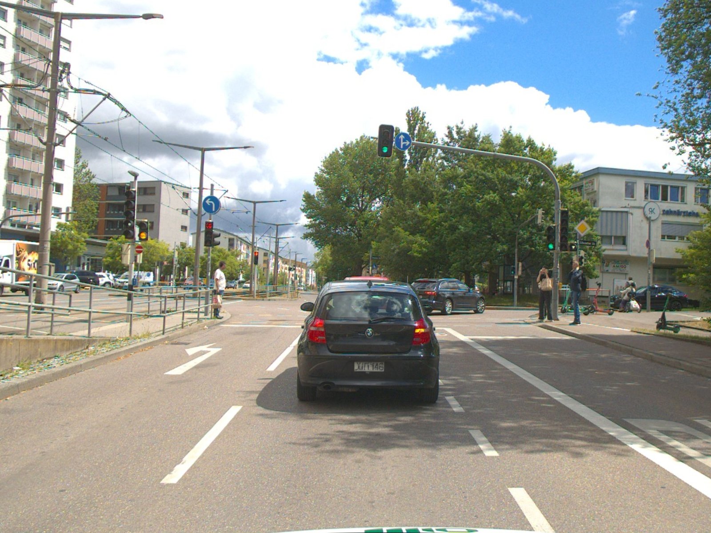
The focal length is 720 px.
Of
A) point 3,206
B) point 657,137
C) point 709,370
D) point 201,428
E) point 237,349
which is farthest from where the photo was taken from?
point 3,206

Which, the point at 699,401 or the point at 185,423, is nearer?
the point at 185,423

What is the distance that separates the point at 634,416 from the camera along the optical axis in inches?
314

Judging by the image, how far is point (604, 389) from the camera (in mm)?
9981

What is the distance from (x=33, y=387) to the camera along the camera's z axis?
9.24m

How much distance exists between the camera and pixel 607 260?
191ft

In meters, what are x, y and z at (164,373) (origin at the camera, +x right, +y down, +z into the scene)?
(-2.83, 1.51, 10.80)

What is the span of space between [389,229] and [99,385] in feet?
195

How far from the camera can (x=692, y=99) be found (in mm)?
17415

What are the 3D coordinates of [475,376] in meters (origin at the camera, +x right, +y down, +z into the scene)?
(1.85, 1.62, 11.02)

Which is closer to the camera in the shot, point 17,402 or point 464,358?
point 17,402

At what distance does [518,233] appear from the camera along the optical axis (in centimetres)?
4948

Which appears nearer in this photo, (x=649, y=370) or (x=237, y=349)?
(x=649, y=370)

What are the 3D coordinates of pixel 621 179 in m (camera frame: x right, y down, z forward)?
(21.69, -6.74, 57.54)

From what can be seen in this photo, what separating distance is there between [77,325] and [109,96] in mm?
8477

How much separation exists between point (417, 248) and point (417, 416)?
51498mm

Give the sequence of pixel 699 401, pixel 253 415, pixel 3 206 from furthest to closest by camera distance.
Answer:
pixel 3 206 → pixel 699 401 → pixel 253 415

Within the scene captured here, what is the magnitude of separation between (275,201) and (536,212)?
3518cm

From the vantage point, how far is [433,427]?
7293mm

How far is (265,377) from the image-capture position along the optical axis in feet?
34.6

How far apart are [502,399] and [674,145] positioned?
12075 millimetres

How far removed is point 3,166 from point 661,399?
82.6m

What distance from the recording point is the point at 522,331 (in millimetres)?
19834
